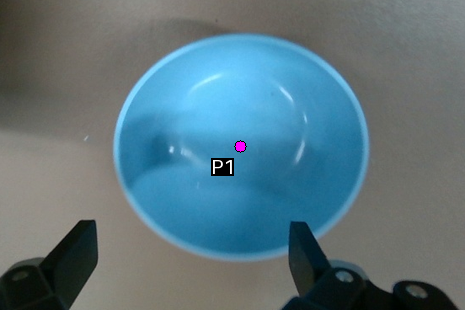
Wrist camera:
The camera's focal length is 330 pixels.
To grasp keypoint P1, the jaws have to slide right.
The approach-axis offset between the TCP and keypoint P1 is 0.051 m.
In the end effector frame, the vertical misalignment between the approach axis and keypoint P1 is 0.039 m up.
